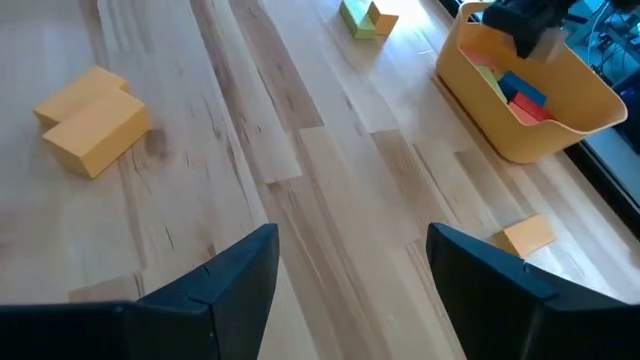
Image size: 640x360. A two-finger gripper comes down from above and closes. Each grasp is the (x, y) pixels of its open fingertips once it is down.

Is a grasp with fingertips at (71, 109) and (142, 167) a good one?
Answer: Yes

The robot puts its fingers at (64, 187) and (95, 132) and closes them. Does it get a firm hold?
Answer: No

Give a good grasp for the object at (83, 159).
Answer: [[74, 102], [138, 177]]

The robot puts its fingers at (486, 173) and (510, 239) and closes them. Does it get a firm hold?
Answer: No

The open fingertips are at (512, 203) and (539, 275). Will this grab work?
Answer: Yes

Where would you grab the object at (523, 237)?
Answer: [[507, 216], [538, 262]]

